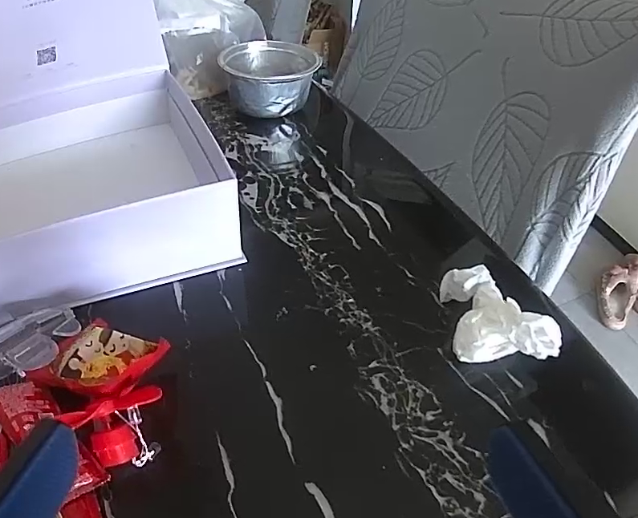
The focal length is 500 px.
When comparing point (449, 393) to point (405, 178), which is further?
point (405, 178)

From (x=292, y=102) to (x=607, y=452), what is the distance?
0.389 m

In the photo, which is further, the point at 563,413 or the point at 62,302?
the point at 62,302

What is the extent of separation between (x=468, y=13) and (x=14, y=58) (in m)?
0.479

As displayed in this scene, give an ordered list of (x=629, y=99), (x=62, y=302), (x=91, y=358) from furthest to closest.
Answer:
(x=629, y=99) → (x=62, y=302) → (x=91, y=358)

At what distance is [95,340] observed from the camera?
210mm

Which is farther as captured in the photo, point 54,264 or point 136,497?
point 54,264

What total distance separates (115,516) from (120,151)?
31.9 cm

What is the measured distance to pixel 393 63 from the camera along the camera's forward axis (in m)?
0.572

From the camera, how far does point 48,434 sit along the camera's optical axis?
0.088 meters

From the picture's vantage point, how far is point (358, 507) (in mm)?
188

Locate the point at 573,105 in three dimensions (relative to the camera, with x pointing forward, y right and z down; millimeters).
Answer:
(392, 233, -140)

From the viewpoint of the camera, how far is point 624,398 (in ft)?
0.764

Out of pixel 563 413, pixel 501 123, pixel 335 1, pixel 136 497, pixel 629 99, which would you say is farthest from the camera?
pixel 335 1

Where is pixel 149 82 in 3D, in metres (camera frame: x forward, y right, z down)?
(0.414, -0.153, -0.164)

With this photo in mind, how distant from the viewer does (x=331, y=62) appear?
2381 millimetres

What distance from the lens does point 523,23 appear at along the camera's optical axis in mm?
441

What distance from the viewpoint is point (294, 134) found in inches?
17.36

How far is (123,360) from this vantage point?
0.211 m

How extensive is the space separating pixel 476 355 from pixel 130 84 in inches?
14.41

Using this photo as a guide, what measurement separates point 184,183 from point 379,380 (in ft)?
0.714

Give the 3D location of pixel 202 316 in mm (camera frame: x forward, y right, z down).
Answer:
(267, -64, 32)

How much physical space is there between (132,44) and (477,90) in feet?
1.150
